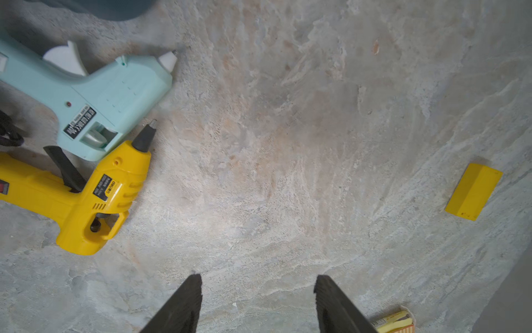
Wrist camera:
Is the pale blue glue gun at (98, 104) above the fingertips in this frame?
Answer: yes
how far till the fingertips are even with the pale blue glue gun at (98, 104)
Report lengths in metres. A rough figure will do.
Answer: 0.09
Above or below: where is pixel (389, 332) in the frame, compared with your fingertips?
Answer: below
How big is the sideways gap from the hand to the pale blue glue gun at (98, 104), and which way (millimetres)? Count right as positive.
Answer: -127
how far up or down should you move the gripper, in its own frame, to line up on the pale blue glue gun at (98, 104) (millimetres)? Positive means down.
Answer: -69
